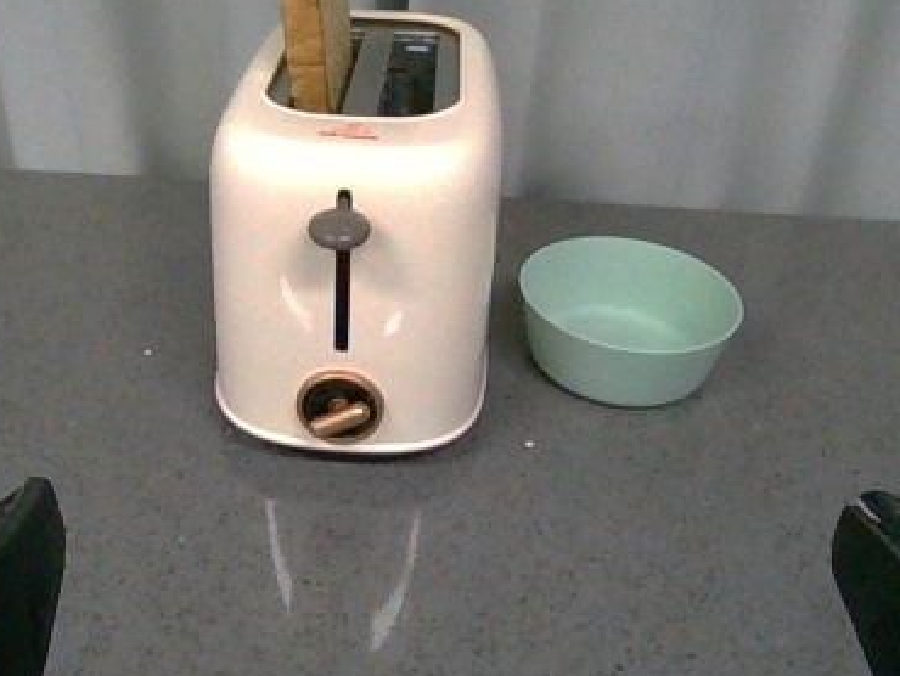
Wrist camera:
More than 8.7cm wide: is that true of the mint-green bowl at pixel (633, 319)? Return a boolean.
True
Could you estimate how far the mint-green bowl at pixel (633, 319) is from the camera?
0.582m.
